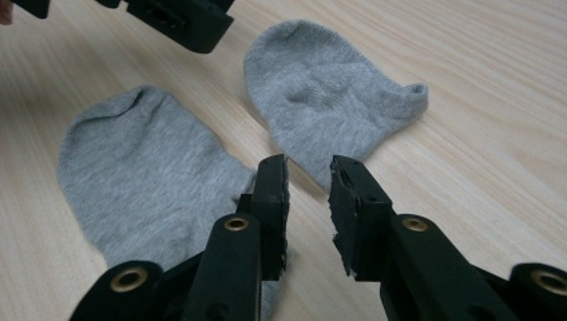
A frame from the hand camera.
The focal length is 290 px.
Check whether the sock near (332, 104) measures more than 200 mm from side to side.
No
